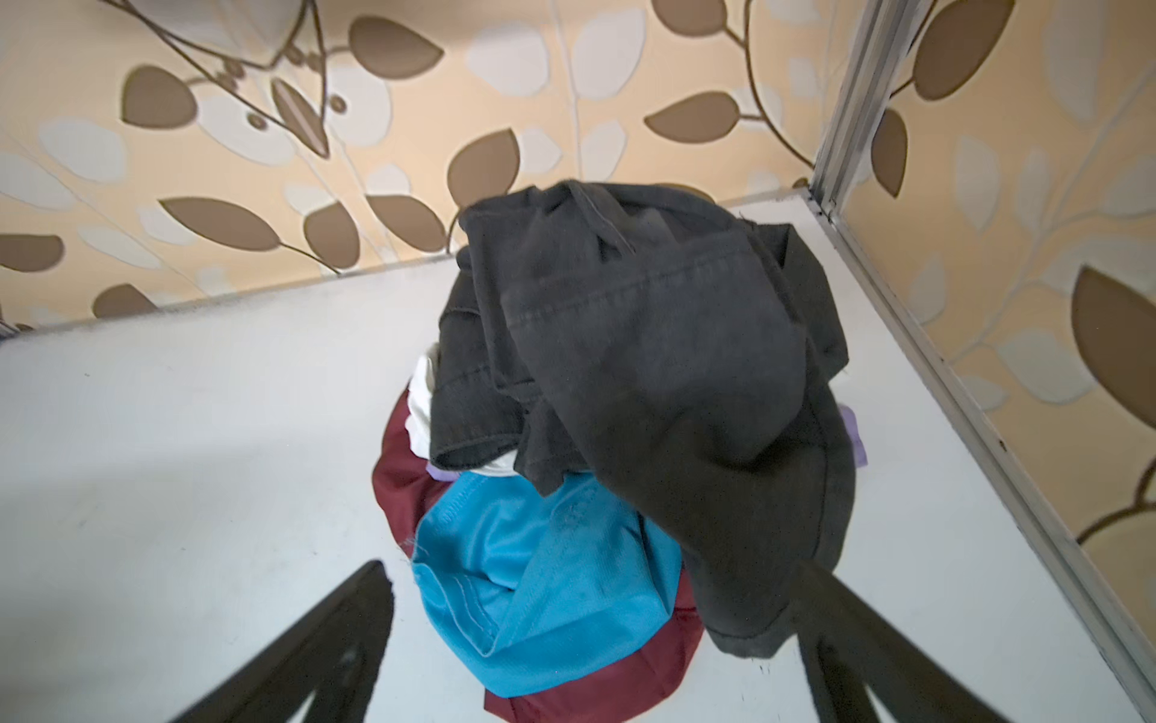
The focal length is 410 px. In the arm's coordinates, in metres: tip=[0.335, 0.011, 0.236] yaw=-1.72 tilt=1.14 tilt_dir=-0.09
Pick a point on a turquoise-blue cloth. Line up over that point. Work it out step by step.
Turquoise-blue cloth: at (548, 581)
Going straight down, the gripper lands at: (625, 651)
Offset right in the picture ≈ -0.043 m
Offset up in the picture ≈ 0.032 m
Picture right, in the arm's axes = (cos(yaw), sin(yaw)) = (cos(-1.72), sin(-1.72)) = (-0.149, -0.989)
Picture up, in the arm's axes = (-sin(yaw), cos(yaw)) = (0.989, -0.149)
Move = offset right × picture right + offset up × picture up = -0.043 × (-0.149, -0.989) + 0.032 × (0.989, -0.149) = (0.038, 0.038) m
Goal = tip + move = (0.335, 0.011) + (0.038, 0.038) = (0.373, 0.049) m
Distance to move = √(0.038² + 0.038²) = 0.054 m
Lined up before the move (within 0.02 m)? 0.054 ≥ 0.02, so no
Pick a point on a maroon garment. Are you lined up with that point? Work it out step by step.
Maroon garment: at (620, 691)
Going straight down, the gripper lands at: (625, 651)
Offset right in the picture ≈ -0.006 m
Offset up in the picture ≈ -0.017 m
Picture right, in the arm's axes = (cos(yaw), sin(yaw)) = (cos(-1.72), sin(-1.72)) = (-0.149, -0.989)
Picture up, in the arm's axes = (-sin(yaw), cos(yaw)) = (0.989, -0.149)
Move = offset right × picture right + offset up × picture up = -0.006 × (-0.149, -0.989) + (-0.017) × (0.989, -0.149) = (-0.016, 0.008) m
Goal = tip + move = (0.335, 0.011) + (-0.016, 0.008) = (0.319, 0.019) m
Distance to move = √((-0.016)² + 0.008²) = 0.018 m
Lined up (within 0.02 m)? 0.018 < 0.02, so yes
